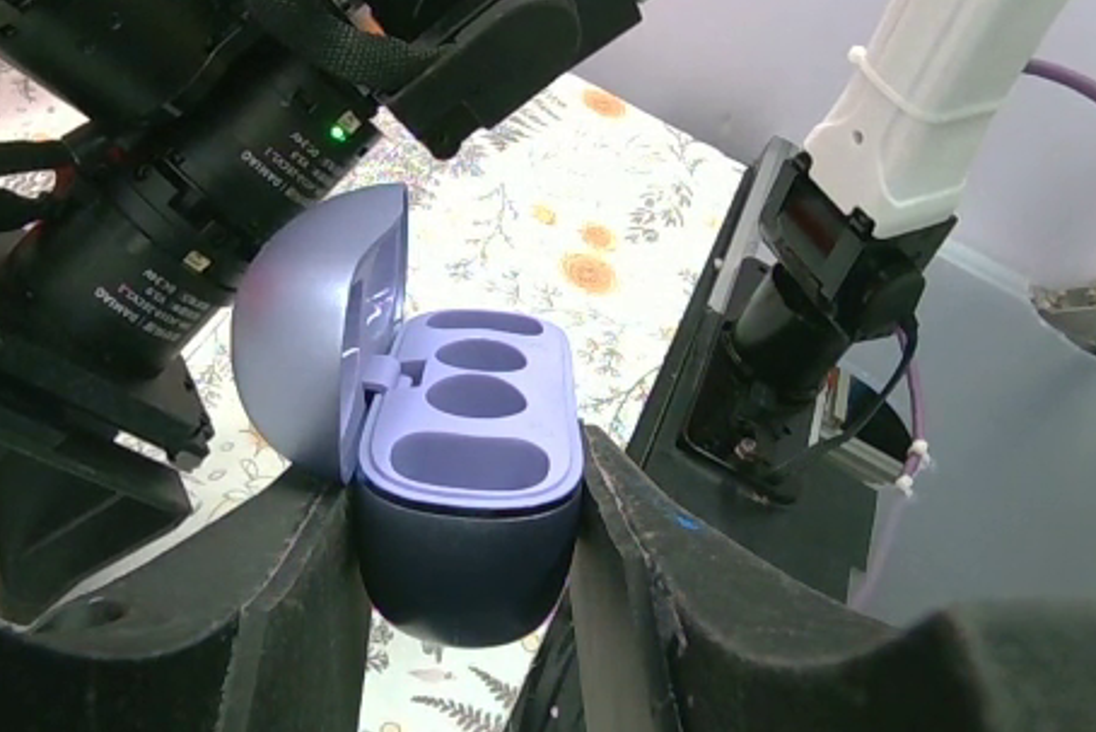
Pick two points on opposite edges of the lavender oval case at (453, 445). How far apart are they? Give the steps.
True size ≈ 5.4 cm
Edges: (299, 216), (556, 597)
Apparent size = √((556 - 299)² + (597 - 216)²) = 460 px
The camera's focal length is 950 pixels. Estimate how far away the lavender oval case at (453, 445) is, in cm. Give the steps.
Depth = focal length × true size / apparent size = 950 × 5.4 / 460 = 11.2 cm
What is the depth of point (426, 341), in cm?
13.8
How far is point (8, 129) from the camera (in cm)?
51.3
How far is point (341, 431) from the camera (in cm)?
10.5
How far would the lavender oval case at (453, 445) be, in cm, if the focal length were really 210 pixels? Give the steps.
Depth = focal length × true size / apparent size = 210 × 5.4 / 460 = 2.5 cm
